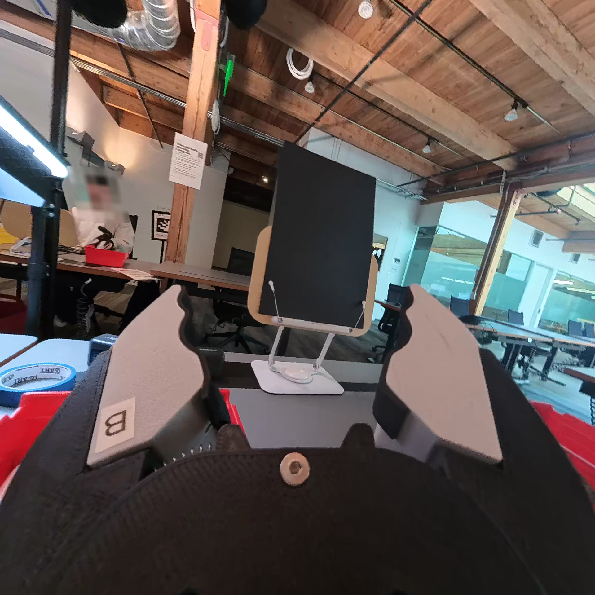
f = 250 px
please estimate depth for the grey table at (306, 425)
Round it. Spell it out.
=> Forty-eight centimetres.
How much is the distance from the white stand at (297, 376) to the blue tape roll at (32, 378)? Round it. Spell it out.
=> Fifty-one centimetres.
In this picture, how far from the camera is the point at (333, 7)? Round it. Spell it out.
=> Two hundred forty-four centimetres.
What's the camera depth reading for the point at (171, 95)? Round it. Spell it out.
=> Three hundred ninety centimetres.
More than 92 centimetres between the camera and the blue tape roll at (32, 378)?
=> Nope.
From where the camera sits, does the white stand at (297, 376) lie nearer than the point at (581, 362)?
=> Yep.
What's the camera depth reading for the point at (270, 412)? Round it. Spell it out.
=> Forty-nine centimetres.
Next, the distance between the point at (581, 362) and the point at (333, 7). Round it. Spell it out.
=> Six hundred thirty-seven centimetres.
